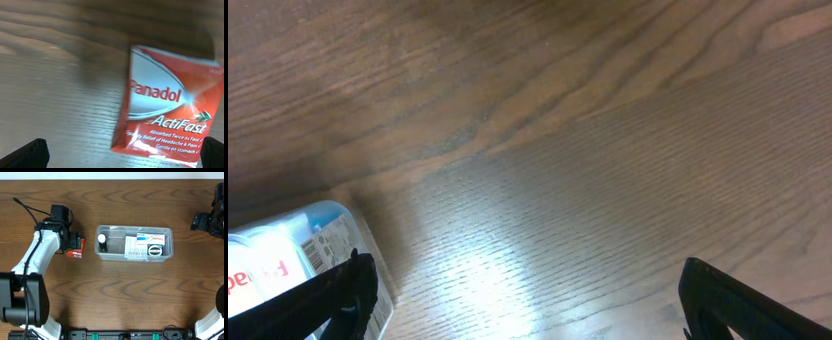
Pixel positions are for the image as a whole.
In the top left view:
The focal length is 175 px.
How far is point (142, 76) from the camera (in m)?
0.12
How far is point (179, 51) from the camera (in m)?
0.15
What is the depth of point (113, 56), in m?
0.15
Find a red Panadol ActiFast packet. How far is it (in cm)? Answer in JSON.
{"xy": [172, 114], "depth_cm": 12.2}
